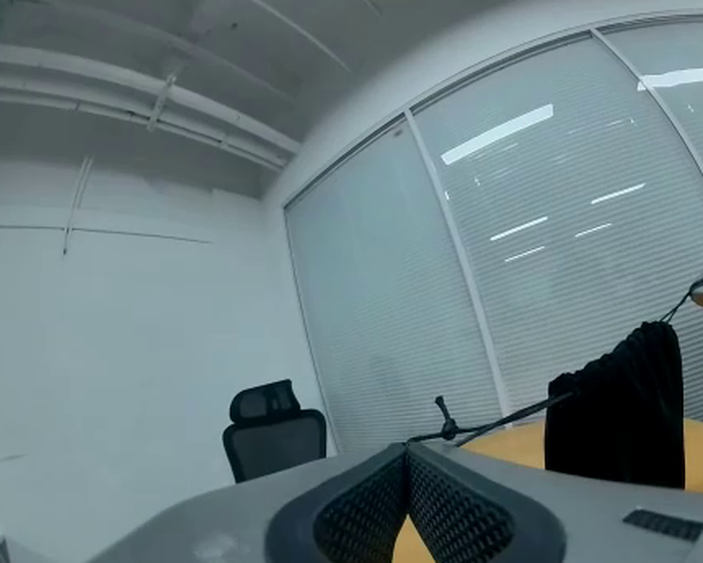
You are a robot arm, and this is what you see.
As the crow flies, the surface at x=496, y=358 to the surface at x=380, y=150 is 122.6 cm.
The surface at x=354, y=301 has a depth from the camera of 135.0 cm.
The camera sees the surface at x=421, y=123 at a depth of 118.0 cm.
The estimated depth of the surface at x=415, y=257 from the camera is 113.3 cm.
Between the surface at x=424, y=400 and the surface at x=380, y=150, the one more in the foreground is the surface at x=424, y=400.
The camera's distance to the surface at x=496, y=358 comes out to 83.6 cm.
